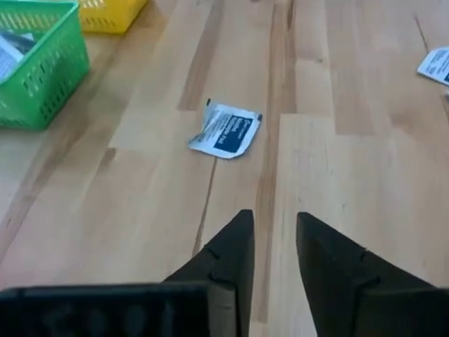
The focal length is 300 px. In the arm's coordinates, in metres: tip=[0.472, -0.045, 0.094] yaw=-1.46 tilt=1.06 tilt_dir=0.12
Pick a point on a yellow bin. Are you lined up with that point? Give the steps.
Yellow bin: at (108, 15)
Where the gripper would land if lowered vertically: (270, 294)
Gap right in the image ≈ -0.154 m
Gap up in the image ≈ 0.262 m
Image right, in the arm's axes = (cos(yaw), sin(yaw)) = (cos(-1.46), sin(-1.46)) = (0.111, -0.994)
Image up, in the arm's axes = (-sin(yaw), cos(yaw)) = (0.994, 0.111)
Move = gap right * image right + gap up * image up = -0.154 * (0.111, -0.994) + 0.262 * (0.994, 0.111) = (0.243, 0.182) m
Target = tip + move = (0.472, -0.045) + (0.243, 0.182) = (0.715, 0.137) m
Distance to move = sqrt(0.243^2 + 0.182^2) = 0.304 m
Lined up (within 0.02 m)? 0.304 >= 0.02, so no
